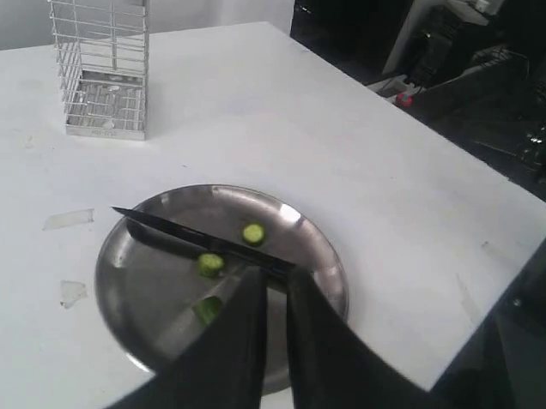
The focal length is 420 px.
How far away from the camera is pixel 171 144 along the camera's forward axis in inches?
22.75

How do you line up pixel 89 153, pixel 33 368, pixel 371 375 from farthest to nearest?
1. pixel 89 153
2. pixel 33 368
3. pixel 371 375

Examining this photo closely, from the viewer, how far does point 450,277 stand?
530 mm

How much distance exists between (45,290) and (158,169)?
20.2 centimetres

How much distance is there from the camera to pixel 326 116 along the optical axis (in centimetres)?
74.5

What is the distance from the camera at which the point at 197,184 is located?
526 millimetres

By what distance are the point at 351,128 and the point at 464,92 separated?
2130mm

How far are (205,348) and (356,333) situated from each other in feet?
0.095

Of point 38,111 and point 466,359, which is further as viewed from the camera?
point 38,111

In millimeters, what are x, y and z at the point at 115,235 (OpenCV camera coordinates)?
(-163, 32, 441)

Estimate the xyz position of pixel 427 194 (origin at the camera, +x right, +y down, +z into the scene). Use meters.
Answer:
(0.237, -0.016, 0.655)

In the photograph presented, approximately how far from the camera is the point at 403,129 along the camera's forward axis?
0.792m

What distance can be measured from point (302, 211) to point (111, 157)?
25.3 centimetres

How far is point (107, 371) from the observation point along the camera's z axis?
348 mm

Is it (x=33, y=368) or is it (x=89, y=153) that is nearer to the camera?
(x=33, y=368)

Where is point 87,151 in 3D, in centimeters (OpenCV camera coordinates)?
(-23.3, -6.7, 53.3)

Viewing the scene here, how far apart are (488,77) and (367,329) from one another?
2.861 metres

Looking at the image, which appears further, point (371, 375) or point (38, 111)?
point (38, 111)

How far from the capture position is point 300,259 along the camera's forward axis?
48.5 centimetres

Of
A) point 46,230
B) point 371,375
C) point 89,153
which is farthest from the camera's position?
point 89,153

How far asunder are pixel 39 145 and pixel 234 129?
0.860 feet

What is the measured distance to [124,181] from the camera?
509 mm

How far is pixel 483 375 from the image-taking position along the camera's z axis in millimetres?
437
